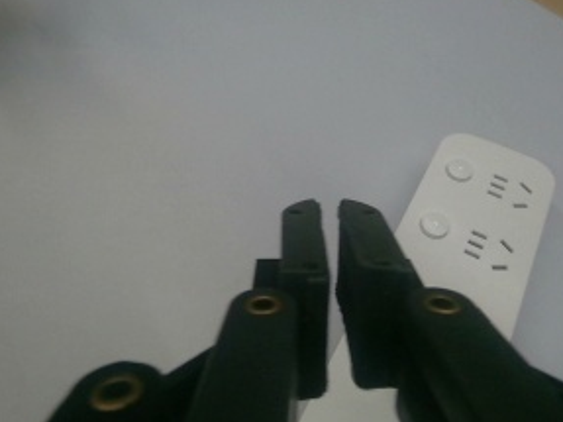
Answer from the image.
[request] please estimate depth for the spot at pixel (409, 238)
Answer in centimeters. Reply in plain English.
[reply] Measured from the camera, the spot at pixel (409, 238) is 22.0 centimeters away.
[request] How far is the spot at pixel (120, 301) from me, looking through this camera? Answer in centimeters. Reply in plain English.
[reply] The distance from the camera to the spot at pixel (120, 301) is 23.5 centimeters.
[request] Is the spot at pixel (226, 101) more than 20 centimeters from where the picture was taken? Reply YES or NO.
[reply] YES
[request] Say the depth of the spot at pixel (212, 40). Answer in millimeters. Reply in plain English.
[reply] From the lens, the spot at pixel (212, 40) is about 360 millimeters away.
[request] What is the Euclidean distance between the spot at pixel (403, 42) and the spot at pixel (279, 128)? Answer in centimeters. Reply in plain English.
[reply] The segment joining the spot at pixel (403, 42) and the spot at pixel (279, 128) has a length of 14.6 centimeters.
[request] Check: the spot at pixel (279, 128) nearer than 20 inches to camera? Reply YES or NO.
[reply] YES
